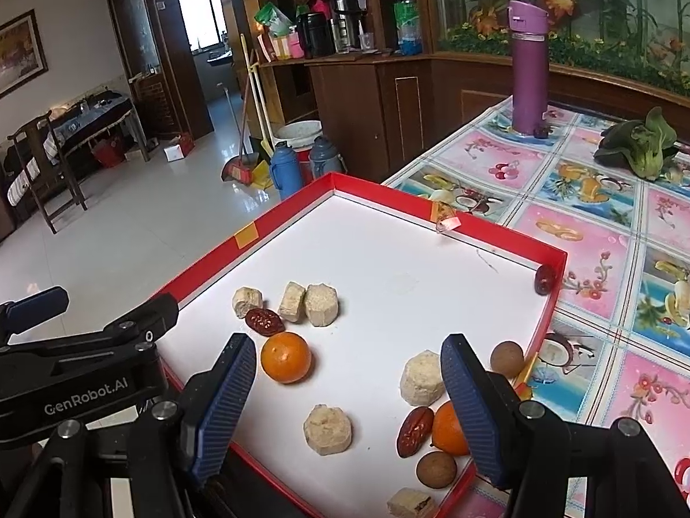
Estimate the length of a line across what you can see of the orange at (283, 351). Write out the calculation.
Actual size: about 3.2 cm
Edges: (277, 333), (293, 381)
Size in the image = sqrt((293 - 277)^2 + (381 - 333)^2) = 51 px
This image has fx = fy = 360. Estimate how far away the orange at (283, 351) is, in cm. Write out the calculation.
Depth = focal length * actual size / size in the image = 360 * 3.2 / 51 = 22.6 cm
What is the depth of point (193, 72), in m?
3.053
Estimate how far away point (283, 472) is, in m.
0.175
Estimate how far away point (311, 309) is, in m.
0.249
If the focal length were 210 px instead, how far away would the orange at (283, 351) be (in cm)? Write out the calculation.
Depth = focal length * actual size / size in the image = 210 * 3.2 / 51 = 13.2 cm
